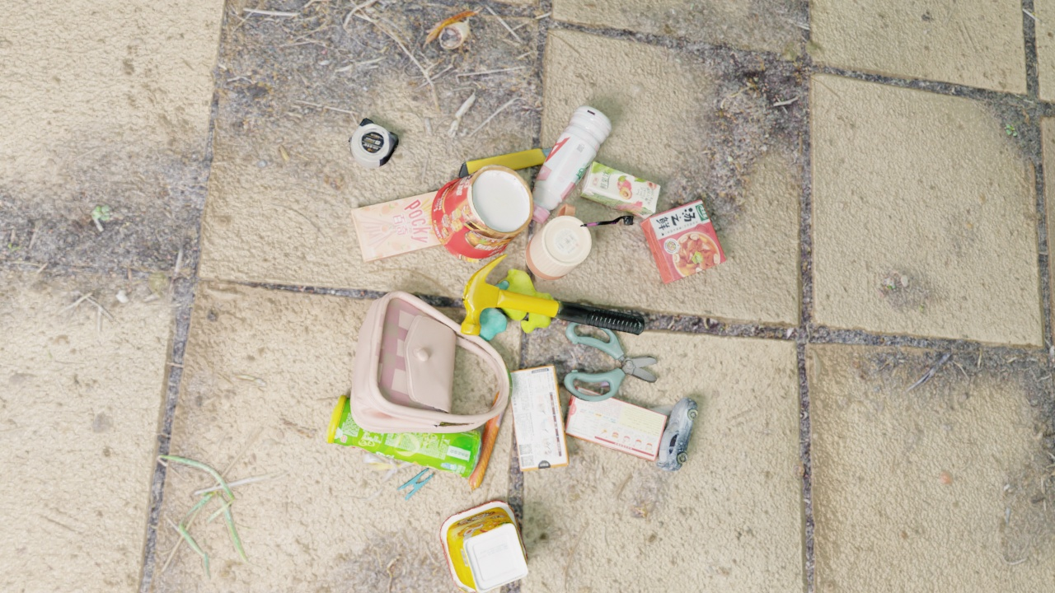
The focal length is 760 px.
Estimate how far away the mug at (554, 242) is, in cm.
117.7
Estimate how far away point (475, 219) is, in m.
1.085
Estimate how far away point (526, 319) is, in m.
1.172
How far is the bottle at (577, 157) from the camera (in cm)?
121.5
